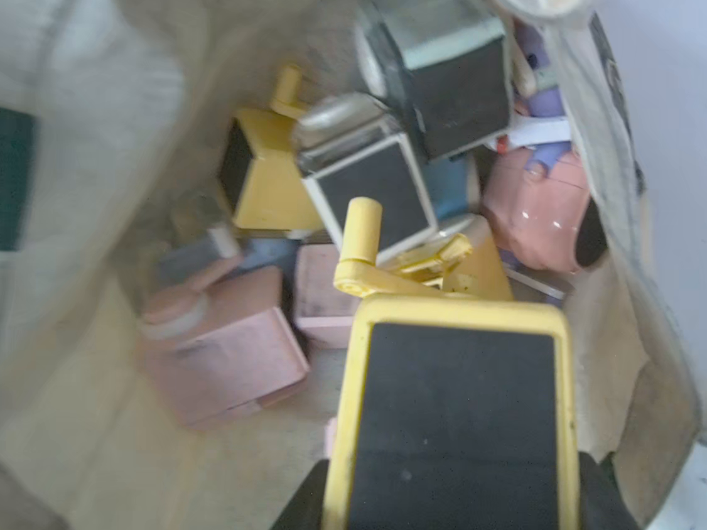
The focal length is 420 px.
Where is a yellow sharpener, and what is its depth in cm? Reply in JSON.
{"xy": [453, 453], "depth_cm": 7.4}
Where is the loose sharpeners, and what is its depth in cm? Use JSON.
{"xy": [226, 362], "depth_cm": 23.2}
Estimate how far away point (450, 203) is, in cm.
22.5
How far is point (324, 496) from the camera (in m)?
0.080
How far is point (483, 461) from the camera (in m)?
0.073
